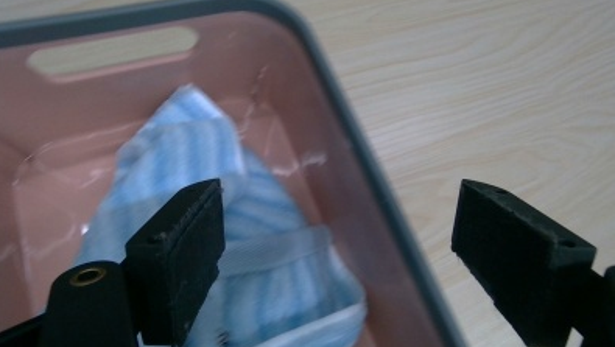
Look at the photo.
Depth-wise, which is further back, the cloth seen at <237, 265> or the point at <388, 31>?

The point at <388, 31> lies farther out.

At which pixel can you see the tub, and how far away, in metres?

<369, 179>, 0.157 m

